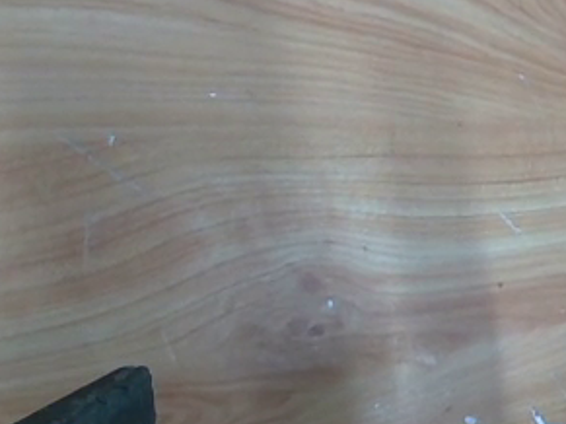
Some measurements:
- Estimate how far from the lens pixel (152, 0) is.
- 182 millimetres.
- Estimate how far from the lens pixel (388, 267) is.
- 193 millimetres.
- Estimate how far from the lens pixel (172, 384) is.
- 173 millimetres.
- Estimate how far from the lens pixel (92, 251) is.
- 171 millimetres.
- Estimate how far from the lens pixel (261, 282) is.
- 182 millimetres.
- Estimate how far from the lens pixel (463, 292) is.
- 199 millimetres.
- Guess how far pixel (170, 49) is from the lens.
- 181 millimetres.
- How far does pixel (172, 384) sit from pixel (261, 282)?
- 31 millimetres.
